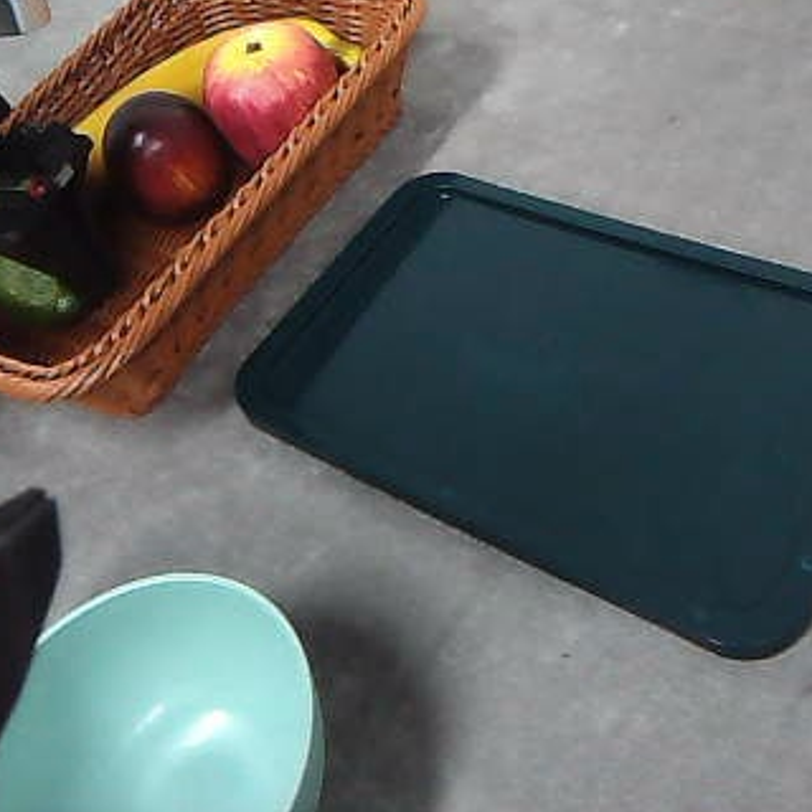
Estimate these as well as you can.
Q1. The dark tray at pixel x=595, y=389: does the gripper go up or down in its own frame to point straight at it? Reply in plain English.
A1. Shift down.

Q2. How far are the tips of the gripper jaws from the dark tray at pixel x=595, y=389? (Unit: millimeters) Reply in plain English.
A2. It's 353 millimetres.

